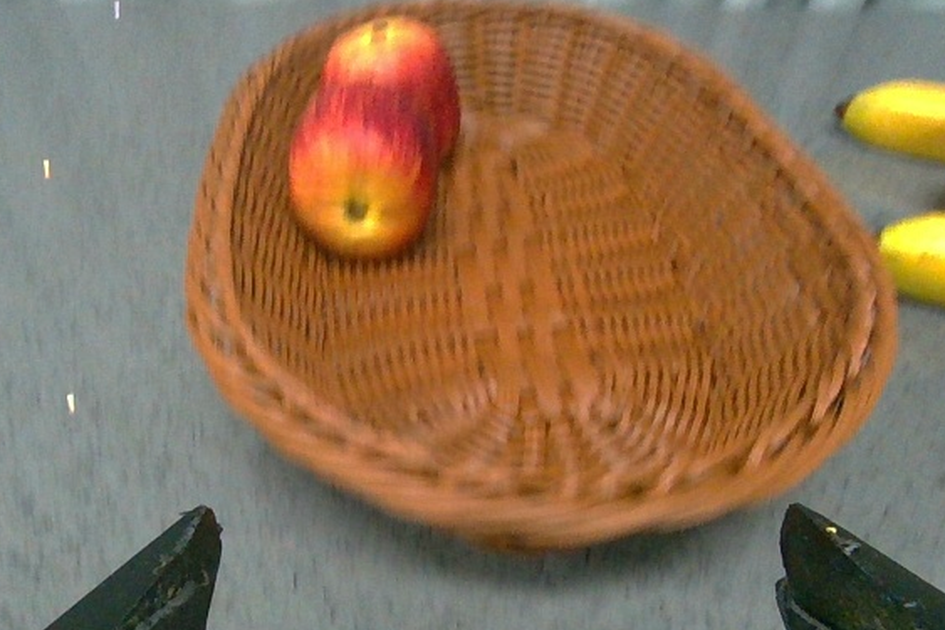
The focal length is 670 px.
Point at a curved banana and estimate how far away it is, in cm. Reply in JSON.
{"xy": [917, 118], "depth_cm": 38.5}
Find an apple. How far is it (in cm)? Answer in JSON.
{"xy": [390, 51], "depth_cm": 31.1}
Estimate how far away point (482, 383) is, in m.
0.253
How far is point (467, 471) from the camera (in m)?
0.163
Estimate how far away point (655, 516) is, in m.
0.154
